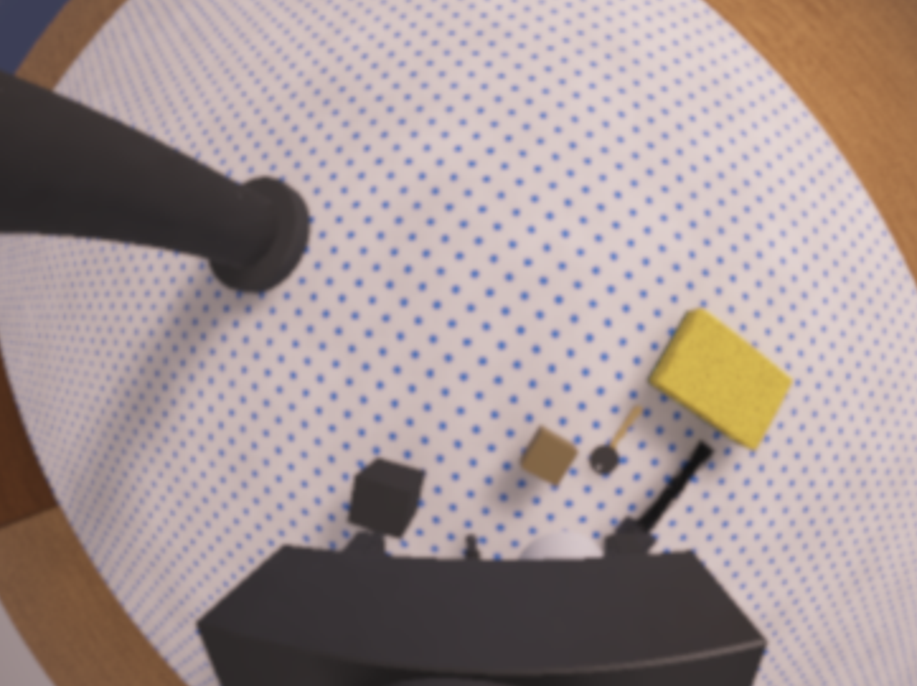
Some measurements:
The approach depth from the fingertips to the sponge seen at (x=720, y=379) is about 105 mm.
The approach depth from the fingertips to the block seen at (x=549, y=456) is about 102 mm.
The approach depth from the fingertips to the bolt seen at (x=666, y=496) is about 110 mm.
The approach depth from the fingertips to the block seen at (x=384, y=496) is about 80 mm.
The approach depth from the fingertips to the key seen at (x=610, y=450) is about 126 mm.
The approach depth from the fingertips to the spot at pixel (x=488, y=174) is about 131 mm.
